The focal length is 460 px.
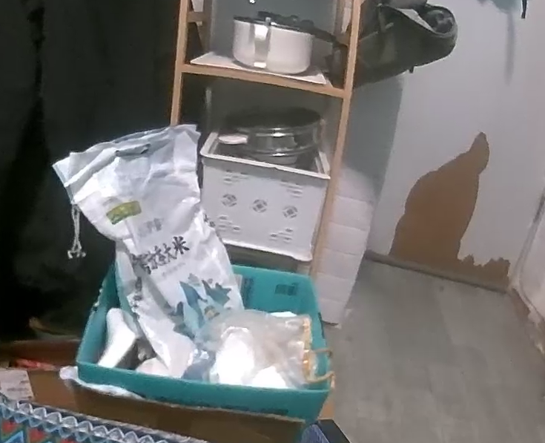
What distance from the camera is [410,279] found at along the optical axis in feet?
5.529

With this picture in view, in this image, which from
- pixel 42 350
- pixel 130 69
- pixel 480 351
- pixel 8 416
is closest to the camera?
pixel 8 416

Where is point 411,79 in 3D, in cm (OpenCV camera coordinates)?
(49.4, -48.8, 147.2)

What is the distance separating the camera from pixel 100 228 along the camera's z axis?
57.5cm

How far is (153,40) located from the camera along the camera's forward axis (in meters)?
0.769

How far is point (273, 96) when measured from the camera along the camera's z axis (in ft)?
3.332

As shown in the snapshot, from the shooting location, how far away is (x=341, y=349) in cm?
124.0

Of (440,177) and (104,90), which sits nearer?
(104,90)

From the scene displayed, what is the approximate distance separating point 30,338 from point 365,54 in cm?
91.0

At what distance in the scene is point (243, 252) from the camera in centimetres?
84.2

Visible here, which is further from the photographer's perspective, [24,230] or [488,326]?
[488,326]

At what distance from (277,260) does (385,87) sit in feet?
1.699

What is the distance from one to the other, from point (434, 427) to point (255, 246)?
682 millimetres

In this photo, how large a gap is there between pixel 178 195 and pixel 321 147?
0.335 metres

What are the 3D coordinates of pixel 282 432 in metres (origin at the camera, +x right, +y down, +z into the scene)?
(0.027, 0.296, 0.609)

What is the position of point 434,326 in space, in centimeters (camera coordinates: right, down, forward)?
(55.5, 31.8, 144.1)

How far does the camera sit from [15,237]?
0.671 metres

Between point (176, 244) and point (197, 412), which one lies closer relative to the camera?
point (197, 412)

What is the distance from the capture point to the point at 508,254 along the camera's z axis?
67.34 inches

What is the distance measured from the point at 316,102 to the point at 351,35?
0.295 metres

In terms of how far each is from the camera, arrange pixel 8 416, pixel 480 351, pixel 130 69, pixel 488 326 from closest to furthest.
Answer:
pixel 8 416, pixel 130 69, pixel 480 351, pixel 488 326

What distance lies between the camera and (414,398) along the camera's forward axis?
3.666 feet

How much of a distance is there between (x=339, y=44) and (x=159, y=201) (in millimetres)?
459
